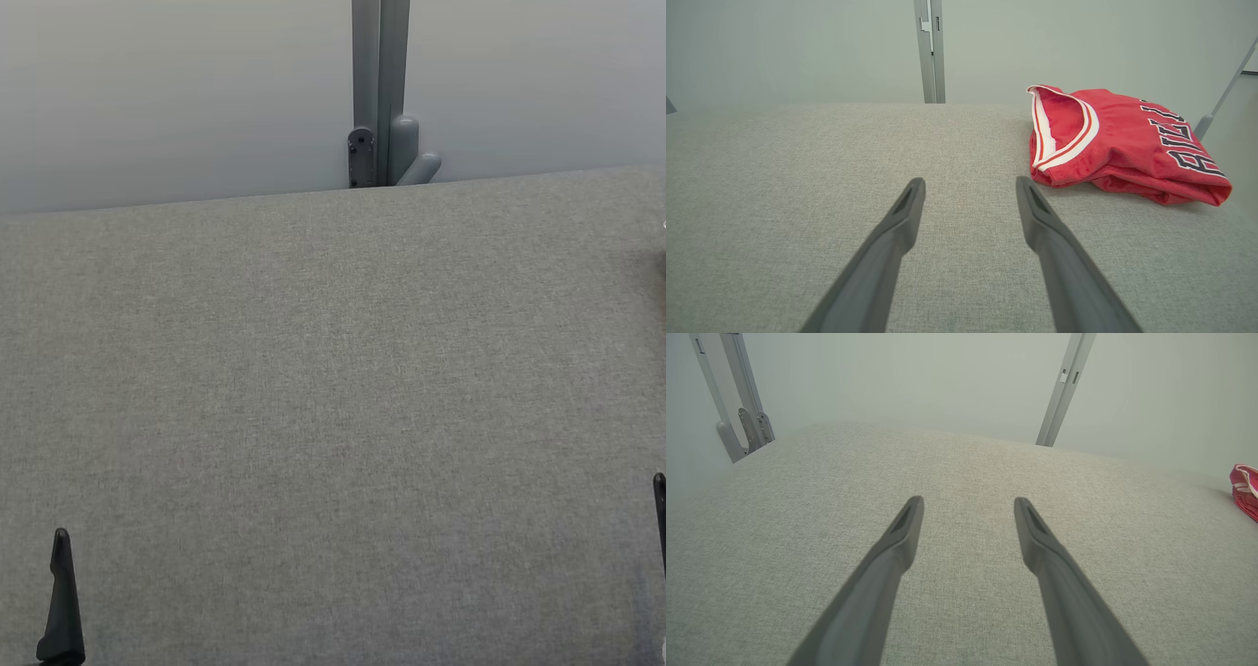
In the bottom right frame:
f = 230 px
Looking at the pale wall at x=898, y=379 and pixel x=1004, y=625, the one further back is the pale wall at x=898, y=379.
From the pale wall at x=898, y=379 to the grey post at x=1063, y=389 it is 53.3 centimeters.
The distance from pixel x=1004, y=625 to pixel x=1118, y=471 is 38.8 centimeters.
The actual distance between pixel x=780, y=492 and pixel x=812, y=359 is close to 64.4 centimeters.
